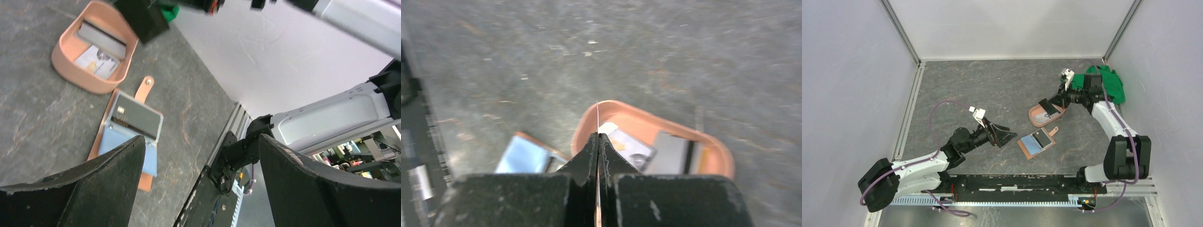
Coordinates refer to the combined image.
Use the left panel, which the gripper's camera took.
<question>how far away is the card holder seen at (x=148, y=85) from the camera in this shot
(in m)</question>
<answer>0.40 m</answer>
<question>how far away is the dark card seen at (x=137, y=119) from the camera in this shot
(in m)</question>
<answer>0.35 m</answer>
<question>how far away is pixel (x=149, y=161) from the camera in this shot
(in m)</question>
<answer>0.32 m</answer>
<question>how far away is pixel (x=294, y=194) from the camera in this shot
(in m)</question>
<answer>0.09 m</answer>
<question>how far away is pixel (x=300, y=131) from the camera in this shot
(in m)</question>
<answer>0.41 m</answer>
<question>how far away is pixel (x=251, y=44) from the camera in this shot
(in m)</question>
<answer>0.68 m</answer>
